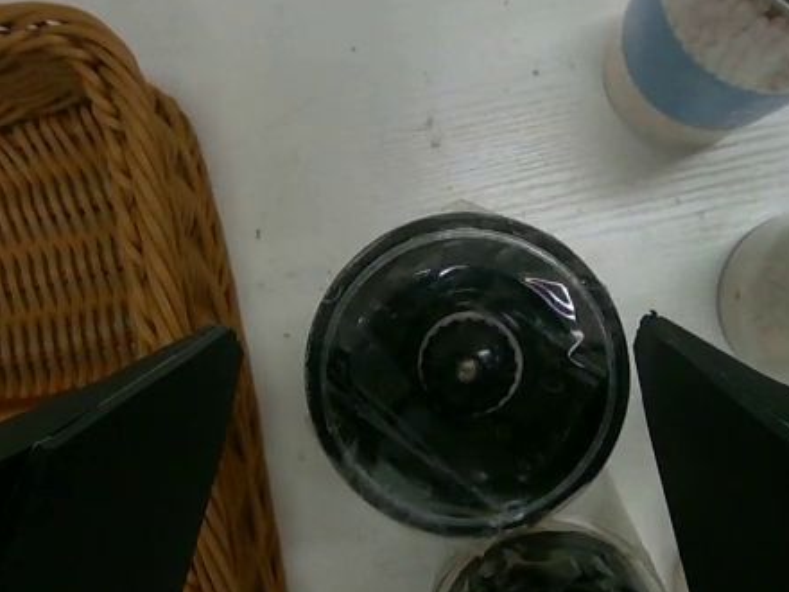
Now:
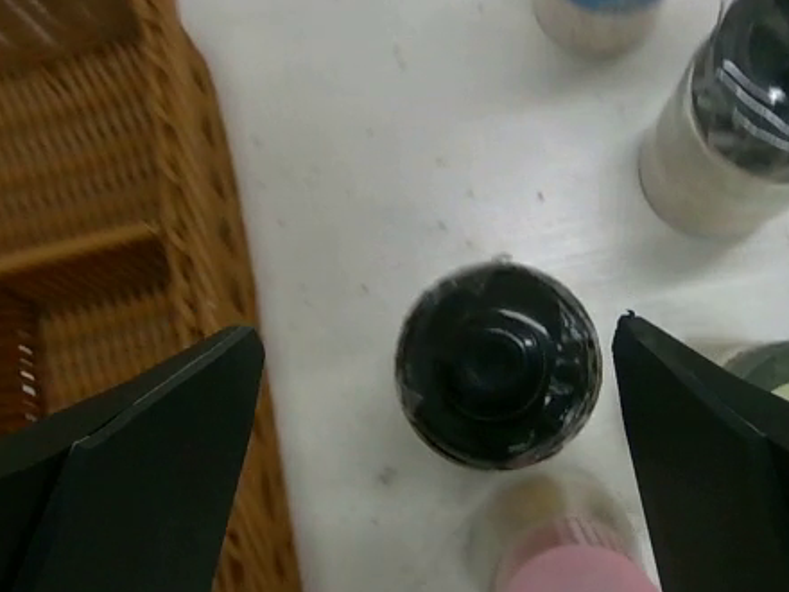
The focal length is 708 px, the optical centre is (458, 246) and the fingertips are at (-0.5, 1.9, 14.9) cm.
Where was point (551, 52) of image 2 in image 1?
[619, 133]
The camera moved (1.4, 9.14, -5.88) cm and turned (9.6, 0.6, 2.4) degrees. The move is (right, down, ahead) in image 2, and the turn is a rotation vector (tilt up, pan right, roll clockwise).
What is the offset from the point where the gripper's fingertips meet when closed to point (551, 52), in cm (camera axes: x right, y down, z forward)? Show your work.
In image 1: (619, 133)
Lens distortion: small
With the camera's turn undone = (619, 133) rotated by (-9.6, -0.6, -2.4) degrees = (607, 246)
Shift in y = 246 - 52 = 194 px
Pixels from centre = 246 - 246 = 0 px
Depth = (focal length * move down - pixels from centre * move ahead) / shift = (708 * 9.14 - 0 * (-5.88)) / 194 = (6471.12 - 0) / 194 = 6471.12 / 194 = 33.4 cm
Right of the camera = (x - centre x) * depth / focal length = (551 - 458) * 33.4 / 708 = 4.4 cm
Down from the camera = (y - centre y) * depth / focal length = (52 - 246) * 33.4 / 708 = -9.2 cm
Offset = (right, down, depth) - fingertips = (4.4, -9.2, 33.4) - (-0.5, 1.9, 14.9) = (4.9, -11.1, 18.5) cm
Would the fingertips close on that exact spot? no
